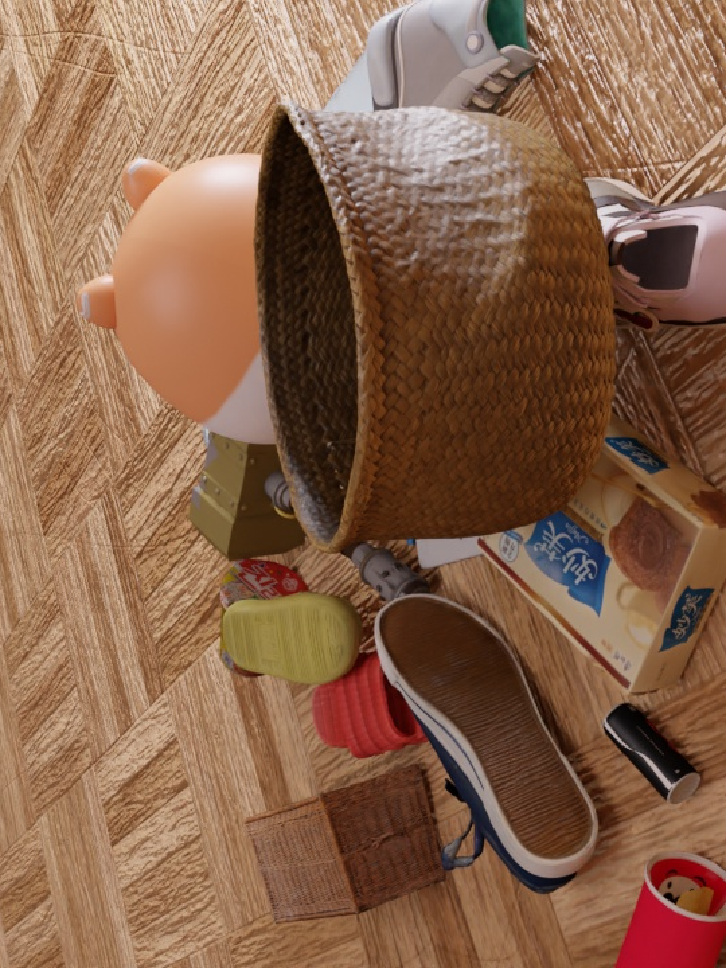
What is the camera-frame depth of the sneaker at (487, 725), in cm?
106.9
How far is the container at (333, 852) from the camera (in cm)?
122.1
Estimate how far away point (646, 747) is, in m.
0.911
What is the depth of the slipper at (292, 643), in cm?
125.0
